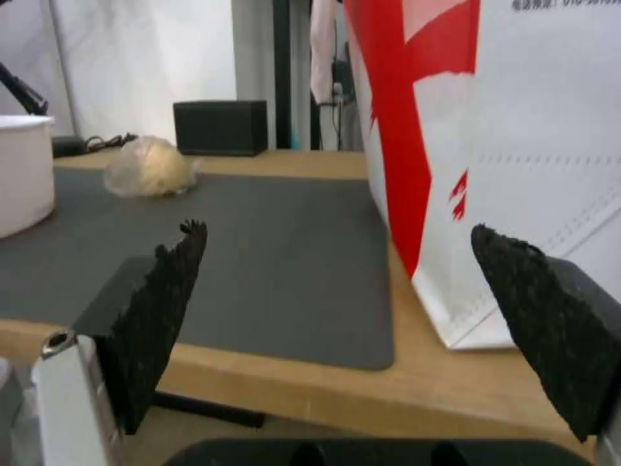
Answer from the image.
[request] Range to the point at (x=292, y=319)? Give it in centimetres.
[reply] 25 cm, roughly.
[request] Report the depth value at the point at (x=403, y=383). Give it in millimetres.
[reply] Somewhere near 198 mm.
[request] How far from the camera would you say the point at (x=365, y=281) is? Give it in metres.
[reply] I'd estimate 0.30 m.
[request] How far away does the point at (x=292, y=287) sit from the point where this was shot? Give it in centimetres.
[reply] 29 cm, roughly.
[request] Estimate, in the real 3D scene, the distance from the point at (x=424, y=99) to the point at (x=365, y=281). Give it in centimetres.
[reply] Roughly 14 cm.
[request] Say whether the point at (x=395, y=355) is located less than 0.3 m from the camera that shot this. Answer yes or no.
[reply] yes
